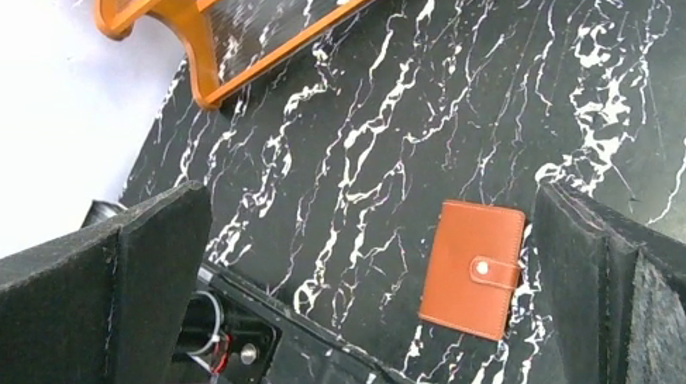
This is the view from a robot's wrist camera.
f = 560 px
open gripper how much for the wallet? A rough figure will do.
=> roughly 8 centimeters
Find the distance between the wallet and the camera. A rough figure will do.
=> Roughly 46 centimeters.
